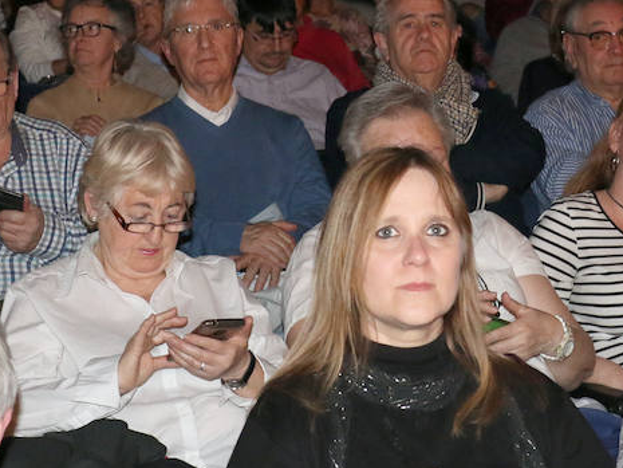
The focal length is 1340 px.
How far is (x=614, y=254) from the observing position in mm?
3478

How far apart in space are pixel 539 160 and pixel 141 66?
1.88m

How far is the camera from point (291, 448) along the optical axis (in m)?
2.15

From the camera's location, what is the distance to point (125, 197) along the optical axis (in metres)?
3.01

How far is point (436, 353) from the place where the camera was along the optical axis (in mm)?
2290

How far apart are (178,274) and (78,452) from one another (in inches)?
24.1

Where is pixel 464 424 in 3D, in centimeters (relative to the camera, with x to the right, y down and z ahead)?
(25, 32, 222)

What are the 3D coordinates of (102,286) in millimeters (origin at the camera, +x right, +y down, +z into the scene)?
(-473, 118, 3018)

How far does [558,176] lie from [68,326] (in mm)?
1990

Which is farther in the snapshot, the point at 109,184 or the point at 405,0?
the point at 405,0

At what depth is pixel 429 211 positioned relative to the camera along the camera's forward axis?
2.30 meters

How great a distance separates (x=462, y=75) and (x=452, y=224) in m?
2.09

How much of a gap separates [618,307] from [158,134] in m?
1.28

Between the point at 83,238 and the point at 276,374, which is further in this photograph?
the point at 83,238

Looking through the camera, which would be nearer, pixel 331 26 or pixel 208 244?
pixel 208 244

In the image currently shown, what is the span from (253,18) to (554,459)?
309 centimetres

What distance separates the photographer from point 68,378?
9.35 ft

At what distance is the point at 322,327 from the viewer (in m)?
2.29

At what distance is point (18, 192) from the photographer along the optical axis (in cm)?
359

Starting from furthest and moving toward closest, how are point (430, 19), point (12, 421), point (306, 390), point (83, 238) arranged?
point (430, 19) > point (83, 238) > point (12, 421) > point (306, 390)

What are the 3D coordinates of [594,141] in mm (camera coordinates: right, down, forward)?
(942, -308, 4480)

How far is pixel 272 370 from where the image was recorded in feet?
9.78

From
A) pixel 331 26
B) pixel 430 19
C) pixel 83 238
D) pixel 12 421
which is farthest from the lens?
pixel 331 26
